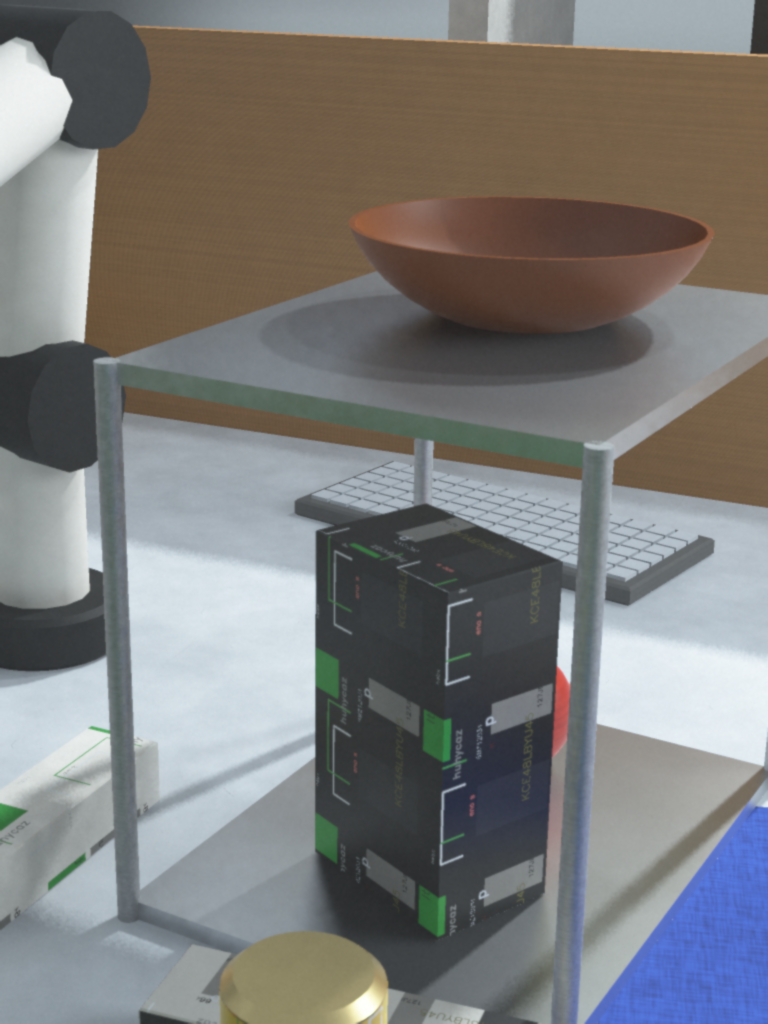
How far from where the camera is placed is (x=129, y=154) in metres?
1.512

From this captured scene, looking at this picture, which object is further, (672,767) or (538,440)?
(672,767)

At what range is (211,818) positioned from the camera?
2.900ft

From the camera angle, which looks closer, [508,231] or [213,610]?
[508,231]

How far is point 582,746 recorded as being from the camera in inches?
25.06

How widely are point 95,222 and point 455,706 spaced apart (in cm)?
94.2

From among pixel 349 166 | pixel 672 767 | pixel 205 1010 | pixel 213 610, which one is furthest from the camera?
pixel 349 166

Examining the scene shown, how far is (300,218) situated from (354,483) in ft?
0.852

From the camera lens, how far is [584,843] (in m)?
0.652

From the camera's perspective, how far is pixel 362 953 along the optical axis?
0.540 m

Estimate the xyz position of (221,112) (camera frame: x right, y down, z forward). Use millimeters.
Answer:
(-142, -348, 1462)

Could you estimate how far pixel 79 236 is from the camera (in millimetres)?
1004

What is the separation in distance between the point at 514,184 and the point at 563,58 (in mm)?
108

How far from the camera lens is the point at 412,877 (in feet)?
2.522

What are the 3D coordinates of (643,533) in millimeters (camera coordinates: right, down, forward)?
(194, 16, 1256)

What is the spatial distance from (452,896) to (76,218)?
1.556ft

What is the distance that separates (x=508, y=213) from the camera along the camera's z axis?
86.1 centimetres
